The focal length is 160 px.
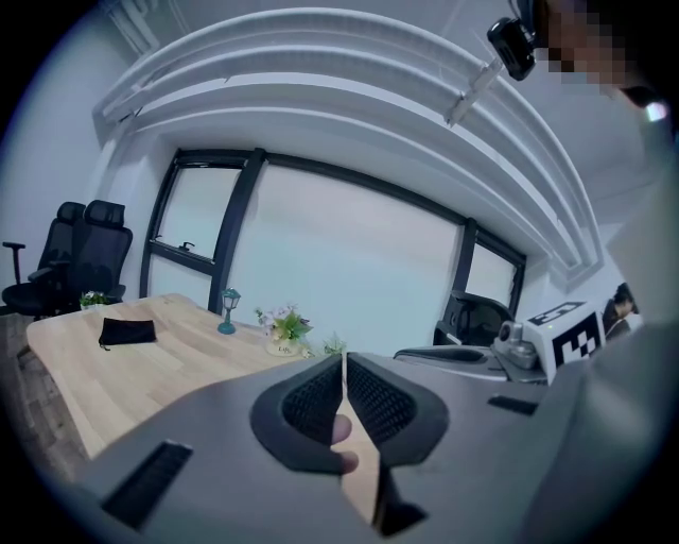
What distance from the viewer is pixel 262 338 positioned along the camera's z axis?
0.605m

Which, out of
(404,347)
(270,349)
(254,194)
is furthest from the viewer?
(404,347)

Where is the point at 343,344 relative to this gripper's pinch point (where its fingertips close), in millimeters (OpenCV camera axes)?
(-7, 223, 474)

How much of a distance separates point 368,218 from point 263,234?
71.2 centimetres

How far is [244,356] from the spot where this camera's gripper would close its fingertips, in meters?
0.532

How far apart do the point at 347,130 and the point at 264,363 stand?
1.117 m

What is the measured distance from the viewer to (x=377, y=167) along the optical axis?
2.802ft

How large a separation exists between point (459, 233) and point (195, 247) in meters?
2.036

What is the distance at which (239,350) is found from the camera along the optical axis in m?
0.474

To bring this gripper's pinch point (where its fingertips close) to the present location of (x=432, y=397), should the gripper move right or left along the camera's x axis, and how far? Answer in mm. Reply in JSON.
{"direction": "right", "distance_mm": 28}

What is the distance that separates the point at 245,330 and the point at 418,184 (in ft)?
4.120

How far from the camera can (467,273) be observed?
3.391 ft

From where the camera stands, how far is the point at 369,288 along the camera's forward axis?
105.0cm

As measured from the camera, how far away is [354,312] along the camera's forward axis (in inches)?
41.18

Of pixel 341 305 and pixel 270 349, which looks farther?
pixel 341 305

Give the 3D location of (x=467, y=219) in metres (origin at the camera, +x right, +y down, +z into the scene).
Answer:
(0.977, -0.424, 1.031)

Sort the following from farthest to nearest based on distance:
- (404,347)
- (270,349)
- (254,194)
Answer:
(404,347) → (254,194) → (270,349)

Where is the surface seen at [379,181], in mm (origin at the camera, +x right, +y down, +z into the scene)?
(246, -623, 975)

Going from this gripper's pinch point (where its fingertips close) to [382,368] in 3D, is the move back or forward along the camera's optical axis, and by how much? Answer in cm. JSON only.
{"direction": "back", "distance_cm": 3.0}

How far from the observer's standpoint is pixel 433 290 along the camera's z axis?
43.00 inches

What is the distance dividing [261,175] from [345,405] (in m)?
1.350

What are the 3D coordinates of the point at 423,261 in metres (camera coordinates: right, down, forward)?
(0.585, -0.082, 1.078)

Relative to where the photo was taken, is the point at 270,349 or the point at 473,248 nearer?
the point at 270,349

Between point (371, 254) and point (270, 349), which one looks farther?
point (371, 254)

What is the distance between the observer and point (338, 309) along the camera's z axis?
3.400 feet

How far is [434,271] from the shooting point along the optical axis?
108.8 centimetres

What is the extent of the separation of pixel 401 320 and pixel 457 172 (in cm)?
102.7
